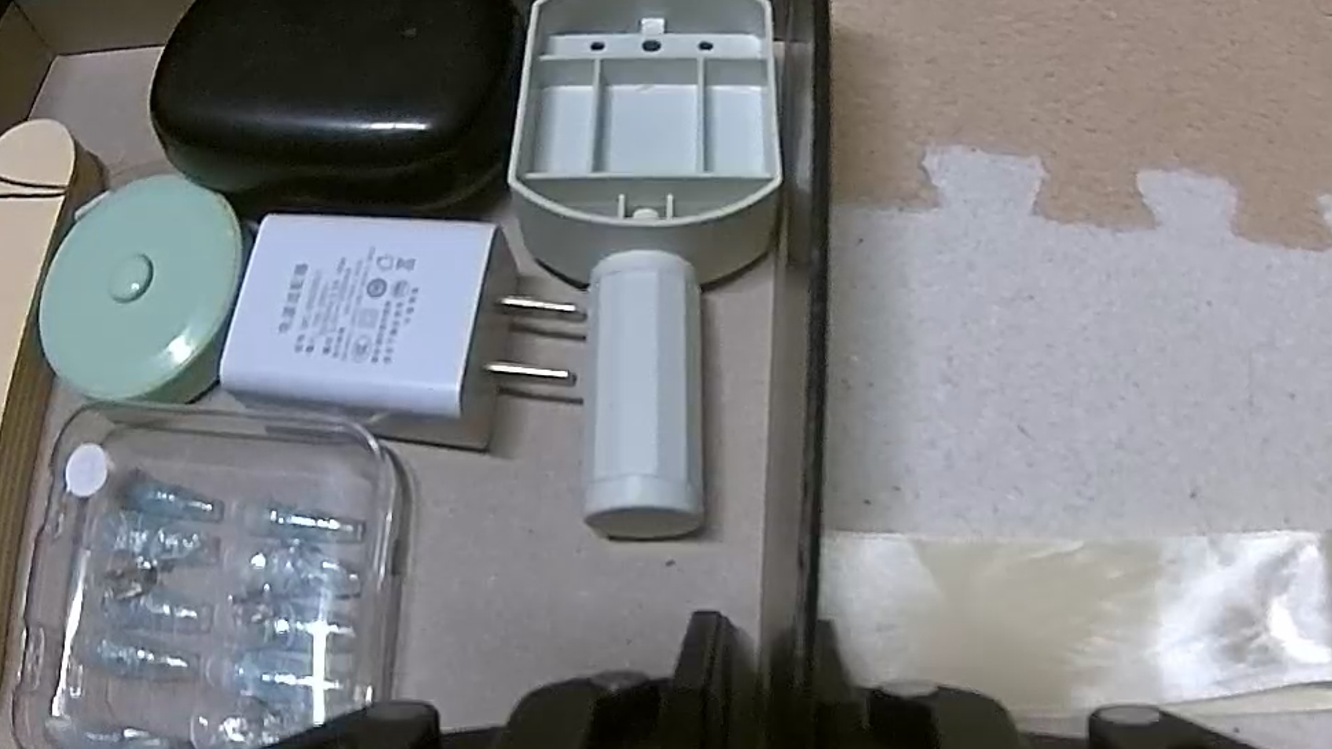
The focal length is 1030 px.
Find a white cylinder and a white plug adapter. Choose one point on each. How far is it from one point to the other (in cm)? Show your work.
White cylinder: at (646, 392), depth ≈ 16.7 cm
White plug adapter: at (364, 330), depth ≈ 16.4 cm
Gap in the image plane ≈ 5.0 cm
Depth gap = 16.7 − 16.4 = 0.3 cm
Total distance = √(gap in the image plane² + depth gap²) = √(5.0² + 0.3²) = 5.0 cm
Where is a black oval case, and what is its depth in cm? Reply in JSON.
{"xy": [337, 110], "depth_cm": 17.3}
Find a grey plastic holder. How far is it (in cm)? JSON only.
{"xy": [653, 138], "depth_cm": 18.8}
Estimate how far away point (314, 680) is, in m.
0.162
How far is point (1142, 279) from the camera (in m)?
0.204
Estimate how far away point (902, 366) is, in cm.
19.5
